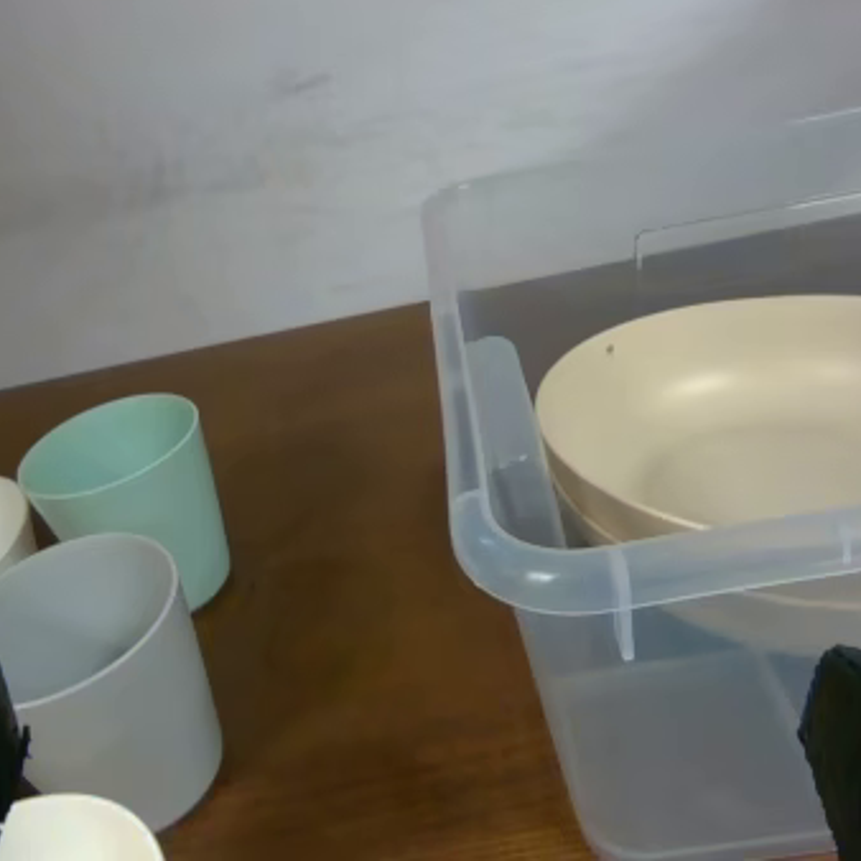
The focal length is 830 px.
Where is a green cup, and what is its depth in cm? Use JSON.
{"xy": [154, 490], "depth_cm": 32.8}
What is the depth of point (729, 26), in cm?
54.9
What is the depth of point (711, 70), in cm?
56.2
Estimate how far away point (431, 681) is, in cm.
31.4
